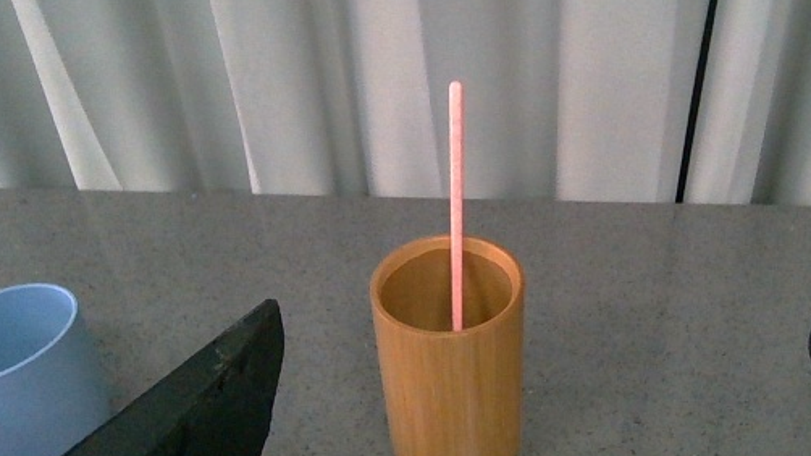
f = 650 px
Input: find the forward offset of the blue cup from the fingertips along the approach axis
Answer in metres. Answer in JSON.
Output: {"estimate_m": 0.156}
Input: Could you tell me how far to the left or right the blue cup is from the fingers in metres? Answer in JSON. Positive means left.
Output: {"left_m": 0.241}
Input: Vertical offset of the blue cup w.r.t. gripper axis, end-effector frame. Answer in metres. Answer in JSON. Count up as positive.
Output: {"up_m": -0.189}
